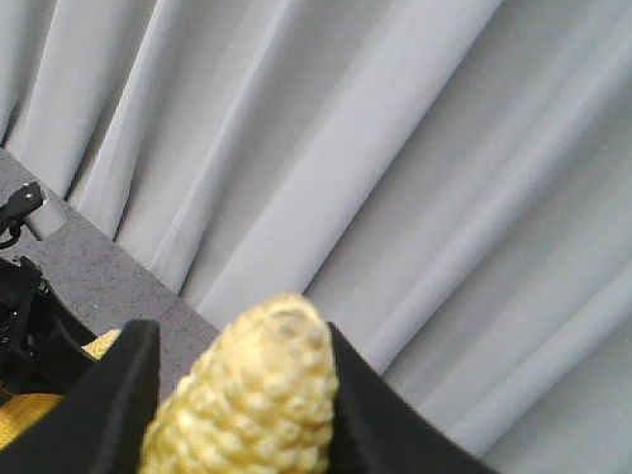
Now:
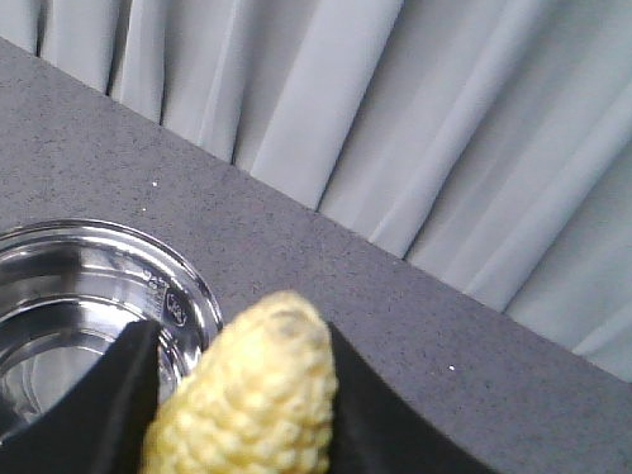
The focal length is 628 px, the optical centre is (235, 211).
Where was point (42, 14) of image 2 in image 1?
[17, 108]
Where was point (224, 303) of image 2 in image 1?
hidden
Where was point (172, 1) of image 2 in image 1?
[152, 128]
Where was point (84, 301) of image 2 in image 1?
out of view
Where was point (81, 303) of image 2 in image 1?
out of view
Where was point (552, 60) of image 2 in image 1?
[510, 267]
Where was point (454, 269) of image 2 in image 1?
hidden
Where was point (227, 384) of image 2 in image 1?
moved
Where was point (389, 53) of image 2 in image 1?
[355, 225]
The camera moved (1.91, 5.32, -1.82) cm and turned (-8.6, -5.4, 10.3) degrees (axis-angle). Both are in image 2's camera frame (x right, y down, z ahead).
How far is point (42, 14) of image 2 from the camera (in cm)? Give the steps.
In image 1: (17, 108)
Lens distortion: small
With the camera's turn undone = (17, 108) rotated by (8.6, 5.4, -10.3) degrees = (52, 49)
Shift in y = 49 − 14 = 35 px
Pixels from centre = 49 − 211 = -162 px
Depth = (focal length × move down − pixels from centre × move ahead) / shift = (628 × 5.32 − (-162) × (-1.82)) / 35 = (3340.96 − 294.84) / 35 = 3046.12 / 35 = 87.0 cm
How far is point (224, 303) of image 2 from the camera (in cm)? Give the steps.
In image 1: hidden, so can't triangulate
Depth by eye ≈ 66.7 cm
